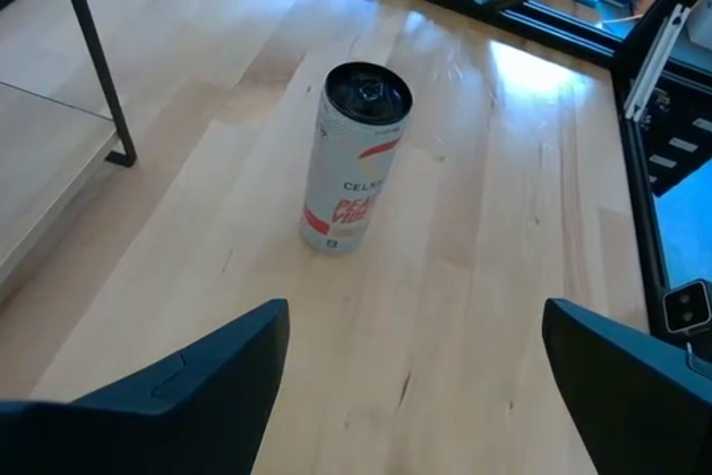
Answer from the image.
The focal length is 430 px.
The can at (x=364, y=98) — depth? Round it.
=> It's 26 centimeters away.
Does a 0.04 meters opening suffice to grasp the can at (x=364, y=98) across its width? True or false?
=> false
